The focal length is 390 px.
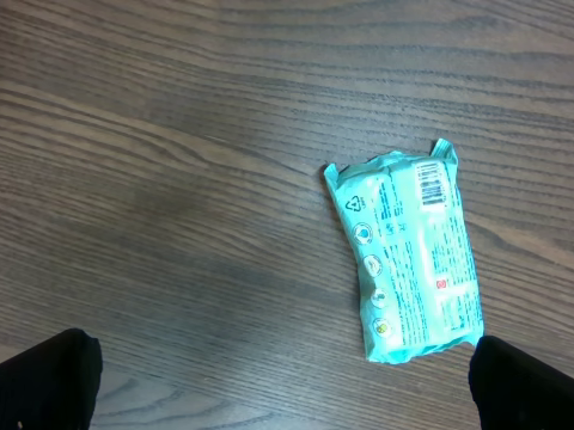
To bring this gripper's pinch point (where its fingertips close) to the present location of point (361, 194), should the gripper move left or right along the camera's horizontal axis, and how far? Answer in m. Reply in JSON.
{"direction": "right", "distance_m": 0.045}

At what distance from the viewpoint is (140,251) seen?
24.3cm

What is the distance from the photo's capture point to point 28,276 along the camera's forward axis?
0.24m

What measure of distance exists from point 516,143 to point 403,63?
89 millimetres

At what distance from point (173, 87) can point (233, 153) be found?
0.05 meters

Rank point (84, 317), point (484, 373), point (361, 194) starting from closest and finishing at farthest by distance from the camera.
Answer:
point (484, 373) → point (361, 194) → point (84, 317)

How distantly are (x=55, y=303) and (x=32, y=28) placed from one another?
0.17 m

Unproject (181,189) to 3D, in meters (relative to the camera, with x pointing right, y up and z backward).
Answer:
(-0.066, 0.016, -0.240)

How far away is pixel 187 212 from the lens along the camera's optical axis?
0.24 meters

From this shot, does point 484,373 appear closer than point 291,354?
Yes

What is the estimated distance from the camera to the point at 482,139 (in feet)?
0.81

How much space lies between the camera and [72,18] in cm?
22.6

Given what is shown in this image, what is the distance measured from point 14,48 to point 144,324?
184mm

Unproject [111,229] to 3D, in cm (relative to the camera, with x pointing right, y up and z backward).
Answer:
(-11.0, -0.9, -24.1)

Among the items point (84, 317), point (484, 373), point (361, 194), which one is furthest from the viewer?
point (84, 317)

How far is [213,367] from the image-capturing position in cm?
25.3

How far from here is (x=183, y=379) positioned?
0.831ft

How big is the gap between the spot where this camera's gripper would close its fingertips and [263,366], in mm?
173

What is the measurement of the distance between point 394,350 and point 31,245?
23.2cm

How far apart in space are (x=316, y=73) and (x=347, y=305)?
148mm

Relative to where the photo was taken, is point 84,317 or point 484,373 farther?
point 84,317

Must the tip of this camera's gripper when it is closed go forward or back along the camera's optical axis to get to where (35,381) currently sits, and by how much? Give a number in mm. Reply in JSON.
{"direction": "back", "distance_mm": 22}

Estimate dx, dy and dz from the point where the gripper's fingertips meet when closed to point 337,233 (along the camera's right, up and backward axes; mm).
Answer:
(34, 22, -153)

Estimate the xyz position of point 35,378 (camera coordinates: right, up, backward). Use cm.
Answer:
(-4.9, -3.2, -7.4)

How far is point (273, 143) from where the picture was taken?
0.24 meters

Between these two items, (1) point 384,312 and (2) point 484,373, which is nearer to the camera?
(2) point 484,373

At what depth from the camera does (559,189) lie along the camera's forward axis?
25.2 cm
